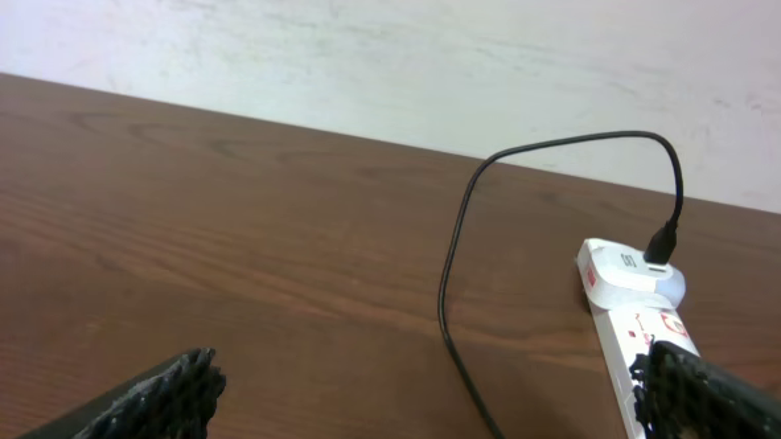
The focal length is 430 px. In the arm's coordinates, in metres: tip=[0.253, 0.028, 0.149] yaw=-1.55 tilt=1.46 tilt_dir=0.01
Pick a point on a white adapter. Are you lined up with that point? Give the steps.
White adapter: at (632, 287)
Going straight down, the gripper lands: below the picture
Gap right in the picture ≈ 0.169 m
Gap up in the picture ≈ 0.189 m
Picture right, in the arm's axes = (cos(yaw), sin(yaw)) = (cos(-1.55), sin(-1.55)) = (0.021, -1.000)
Picture up, in the arm's axes = (-sin(yaw), cos(yaw)) = (1.000, 0.021)
Move = gap right × picture right + gap up × picture up = 0.169 × (0.021, -1.000) + 0.189 × (1.000, 0.021) = (0.193, -0.165) m
Target = tip + move = (0.253, 0.028) + (0.193, -0.165) = (0.446, -0.137) m
Length of the move = √(0.193² + (-0.165)²) = 0.254 m
Lined up (within 0.02 m)? 0.254 ≥ 0.02, so no
